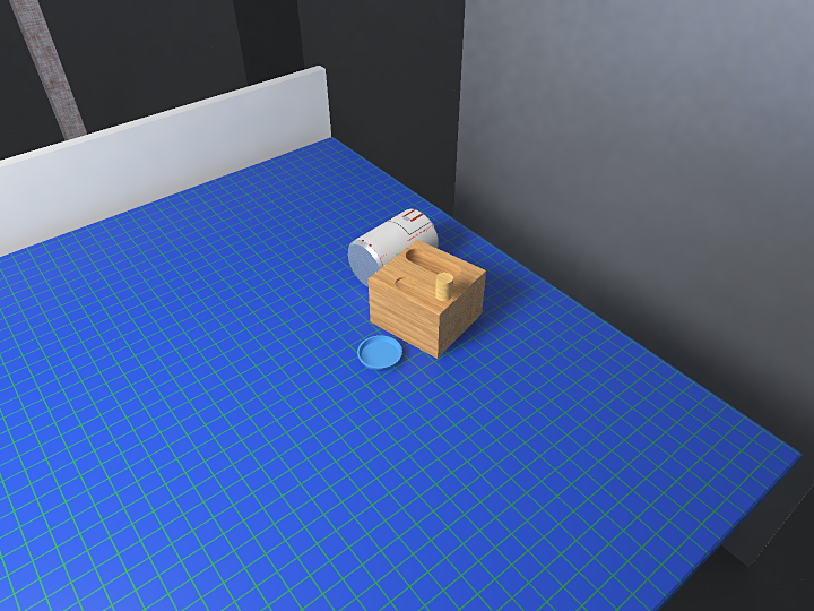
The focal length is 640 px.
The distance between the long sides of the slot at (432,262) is 3.0 cm.
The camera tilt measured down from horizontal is 43 degrees.
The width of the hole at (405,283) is 2.4 cm.
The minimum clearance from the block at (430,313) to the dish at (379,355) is 1.2 cm.
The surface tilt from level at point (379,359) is 0 degrees.
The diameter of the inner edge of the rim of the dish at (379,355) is 5.1 cm.
